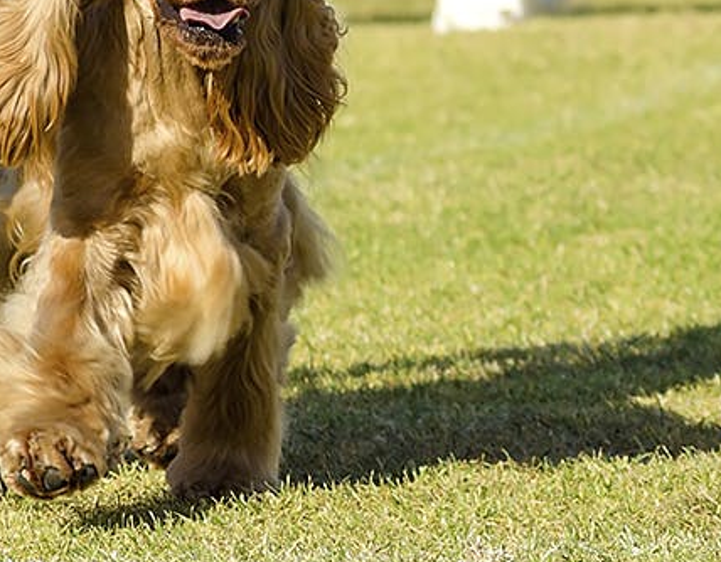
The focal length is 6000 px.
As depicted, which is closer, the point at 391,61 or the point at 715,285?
the point at 715,285

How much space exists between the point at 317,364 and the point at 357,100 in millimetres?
9786

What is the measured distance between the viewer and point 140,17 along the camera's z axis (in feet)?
36.7

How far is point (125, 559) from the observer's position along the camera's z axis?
1003 centimetres

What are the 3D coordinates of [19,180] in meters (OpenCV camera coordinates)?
(-0.69, -0.20, 12.14)

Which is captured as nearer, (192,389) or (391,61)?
(192,389)

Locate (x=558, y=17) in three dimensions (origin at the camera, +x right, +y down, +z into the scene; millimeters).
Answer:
(942, -1254, 28555)

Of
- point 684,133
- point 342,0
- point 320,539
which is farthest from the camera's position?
point 342,0

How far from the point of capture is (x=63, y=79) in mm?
11144

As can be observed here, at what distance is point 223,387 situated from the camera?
1132cm

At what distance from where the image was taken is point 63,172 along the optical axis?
1134cm

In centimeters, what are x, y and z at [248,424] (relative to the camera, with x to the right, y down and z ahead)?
(-21, 27, 1128)

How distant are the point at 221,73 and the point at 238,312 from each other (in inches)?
17.5

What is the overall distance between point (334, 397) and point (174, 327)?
263cm

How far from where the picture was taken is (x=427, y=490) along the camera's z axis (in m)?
11.2

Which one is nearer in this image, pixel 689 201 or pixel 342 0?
pixel 689 201

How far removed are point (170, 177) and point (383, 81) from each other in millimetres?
14018

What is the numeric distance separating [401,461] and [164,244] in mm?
1057

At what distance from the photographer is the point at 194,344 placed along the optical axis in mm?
11050

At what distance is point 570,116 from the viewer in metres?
23.2

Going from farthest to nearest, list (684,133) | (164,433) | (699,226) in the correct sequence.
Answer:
(684,133)
(699,226)
(164,433)

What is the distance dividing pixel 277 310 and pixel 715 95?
1228 centimetres

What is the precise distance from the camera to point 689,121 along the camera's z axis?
2242cm
